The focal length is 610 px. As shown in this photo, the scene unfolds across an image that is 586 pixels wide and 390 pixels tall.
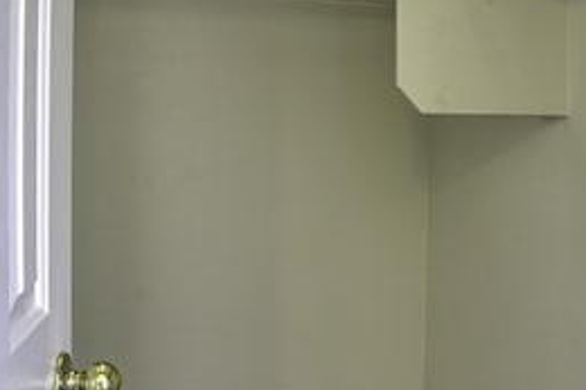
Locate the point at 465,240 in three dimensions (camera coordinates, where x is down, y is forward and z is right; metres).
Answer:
(0.12, 1.61, 0.47)

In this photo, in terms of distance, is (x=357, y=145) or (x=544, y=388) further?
(x=357, y=145)

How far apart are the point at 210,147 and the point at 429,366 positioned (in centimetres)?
90

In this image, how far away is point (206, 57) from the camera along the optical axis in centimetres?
162

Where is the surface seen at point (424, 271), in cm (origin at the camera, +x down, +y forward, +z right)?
(22, 182, 40)

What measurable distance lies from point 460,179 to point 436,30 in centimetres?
53

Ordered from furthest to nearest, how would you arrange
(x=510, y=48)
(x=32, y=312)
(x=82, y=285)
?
(x=82, y=285), (x=510, y=48), (x=32, y=312)

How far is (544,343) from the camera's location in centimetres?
133

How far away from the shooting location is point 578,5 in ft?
3.89

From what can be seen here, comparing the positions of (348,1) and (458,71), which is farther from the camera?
(348,1)

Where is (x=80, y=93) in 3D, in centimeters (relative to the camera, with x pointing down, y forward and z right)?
(-26, 156, -53)

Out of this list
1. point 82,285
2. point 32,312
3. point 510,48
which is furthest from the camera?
point 82,285

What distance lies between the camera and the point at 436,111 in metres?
1.23

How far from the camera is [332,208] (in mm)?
1748

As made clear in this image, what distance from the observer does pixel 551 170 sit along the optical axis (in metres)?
1.28

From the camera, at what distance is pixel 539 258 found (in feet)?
4.36

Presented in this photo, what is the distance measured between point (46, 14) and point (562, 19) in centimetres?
102

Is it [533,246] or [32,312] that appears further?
[533,246]

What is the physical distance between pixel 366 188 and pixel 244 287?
439 millimetres

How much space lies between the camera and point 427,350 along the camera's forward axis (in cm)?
183

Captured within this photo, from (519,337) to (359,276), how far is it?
51 centimetres

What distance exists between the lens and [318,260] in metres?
1.76

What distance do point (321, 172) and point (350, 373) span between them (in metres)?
0.59
